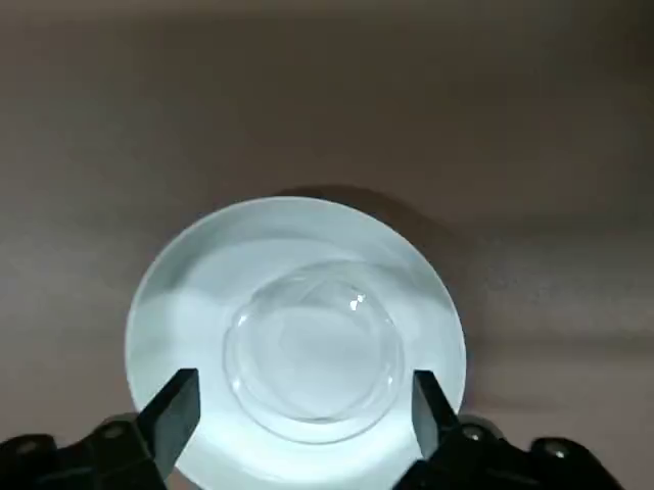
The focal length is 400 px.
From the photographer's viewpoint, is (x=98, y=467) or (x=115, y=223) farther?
(x=115, y=223)

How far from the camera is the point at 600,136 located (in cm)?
20.2

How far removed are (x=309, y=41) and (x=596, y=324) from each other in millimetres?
218

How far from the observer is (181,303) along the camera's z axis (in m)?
0.23

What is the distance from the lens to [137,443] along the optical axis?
0.10m

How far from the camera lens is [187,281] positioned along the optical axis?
225 mm

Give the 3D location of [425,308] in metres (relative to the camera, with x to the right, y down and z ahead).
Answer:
(0.052, 0.031, 0.214)

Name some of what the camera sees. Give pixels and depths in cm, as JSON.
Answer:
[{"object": "white disc", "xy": [296, 342], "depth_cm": 23.0}]

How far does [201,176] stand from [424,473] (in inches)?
7.47

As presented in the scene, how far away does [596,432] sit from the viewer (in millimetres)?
227

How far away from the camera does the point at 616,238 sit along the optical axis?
209 mm

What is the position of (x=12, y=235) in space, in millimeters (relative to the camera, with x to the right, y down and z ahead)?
(-189, -9, 235)

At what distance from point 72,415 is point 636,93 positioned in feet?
1.22

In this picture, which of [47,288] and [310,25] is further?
[47,288]

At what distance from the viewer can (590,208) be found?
0.21 m

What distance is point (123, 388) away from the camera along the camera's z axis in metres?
0.25

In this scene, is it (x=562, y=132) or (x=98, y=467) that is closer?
(x=98, y=467)

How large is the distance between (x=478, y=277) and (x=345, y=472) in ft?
0.46
